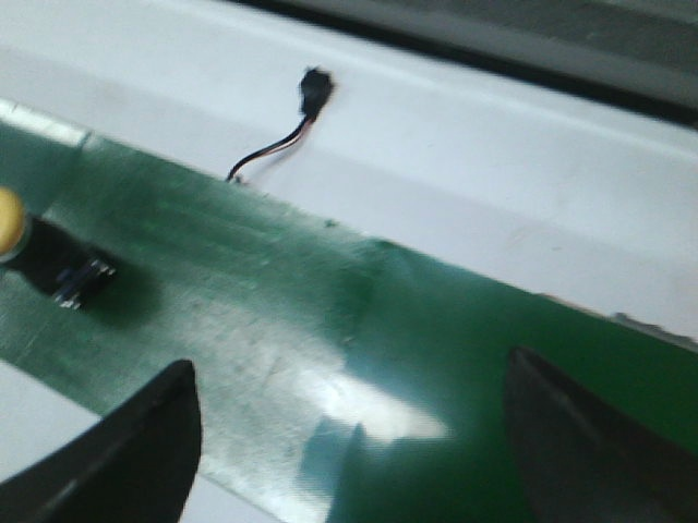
Which one is deeper in the image, point column 182, row 169 or the white bench at column 490, row 173?
a) point column 182, row 169
b) the white bench at column 490, row 173
b)
Give the depth of point column 272, row 494 relative to the camera.
a) 9.6 inches
b) 5.4 inches
a)
I'm trying to figure out if point column 260, row 27 or point column 313, row 253 is closer to the camera. Which?
a) point column 313, row 253
b) point column 260, row 27
a)
What's the z-distance of point column 600, row 75 from the camera?
a) 14.4 inches
b) 6.8 inches
a)
What is the depth separation between point column 531, row 487 and point column 399, row 233, the farther of the two?
a) 9.9 inches
b) 19.8 inches
a)
How far off is point column 531, row 487 from the white bench at column 490, row 173?
a) 16.2 inches
b) 11.3 inches
b)
How much distance lies between point column 182, row 169 and point column 399, row 233, point to point?
a) 5.6 inches
b) 8.7 inches
a)
How far is it from point column 313, row 253 over to point column 272, row 494?
a) 2.8 inches
b) 12.8 inches
c) 4.6 inches
d) 7.7 inches
c)
